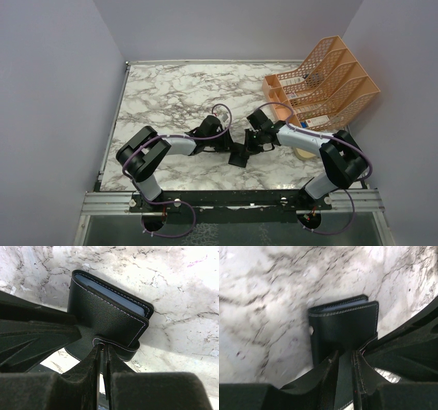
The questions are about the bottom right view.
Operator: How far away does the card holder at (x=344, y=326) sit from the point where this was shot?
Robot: Approximately 14.8 centimetres.
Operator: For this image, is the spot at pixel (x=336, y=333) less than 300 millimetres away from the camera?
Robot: yes
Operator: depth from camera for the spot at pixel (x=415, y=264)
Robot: Looks like 23.4 centimetres.
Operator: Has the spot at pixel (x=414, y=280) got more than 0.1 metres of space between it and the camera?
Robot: yes
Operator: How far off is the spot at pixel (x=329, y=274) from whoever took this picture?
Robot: I'd estimate 14.5 centimetres.
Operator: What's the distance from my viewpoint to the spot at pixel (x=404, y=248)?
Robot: Close to 20.7 centimetres.
